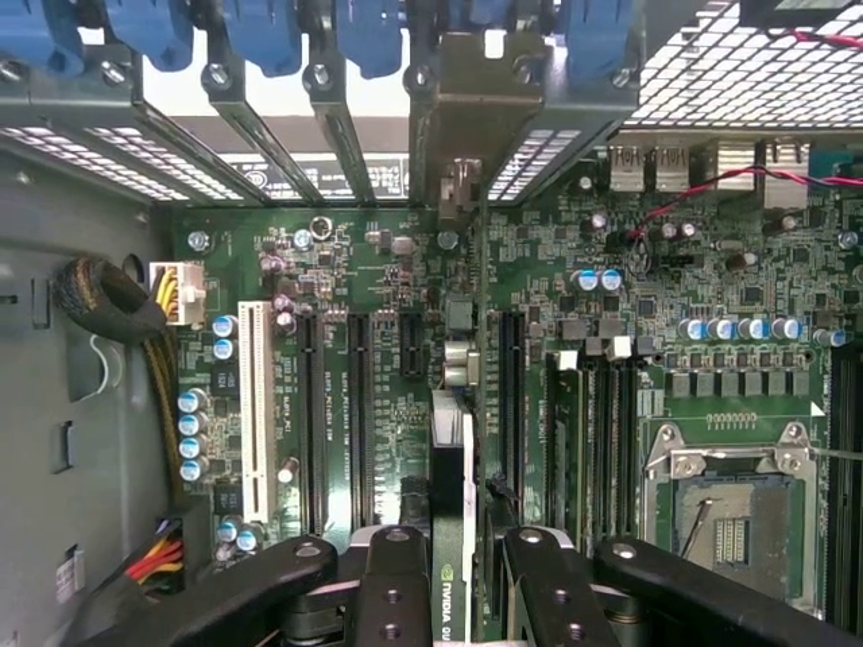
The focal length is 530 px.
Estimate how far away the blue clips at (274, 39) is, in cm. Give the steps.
Actual size ≈ 1.3 cm
Edges: (229, 39), (301, 39)
Size in the image = 301 - 229 = 72 px
Distance = focal length · actual size / size in the image = 530 · 1.3 / 72 = 9.6 cm
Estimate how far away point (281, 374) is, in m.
0.215
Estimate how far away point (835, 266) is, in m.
0.224
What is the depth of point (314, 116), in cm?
11.7
